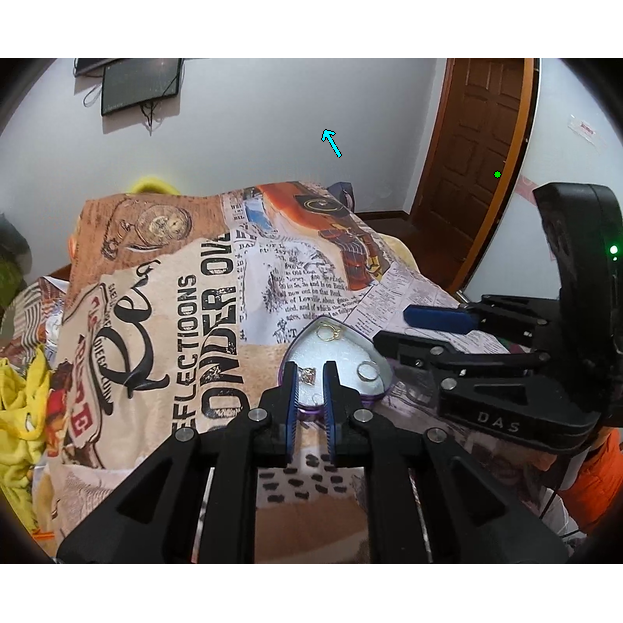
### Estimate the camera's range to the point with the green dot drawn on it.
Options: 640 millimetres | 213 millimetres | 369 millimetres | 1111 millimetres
1111 millimetres

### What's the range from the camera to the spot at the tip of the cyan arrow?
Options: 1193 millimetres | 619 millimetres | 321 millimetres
1193 millimetres

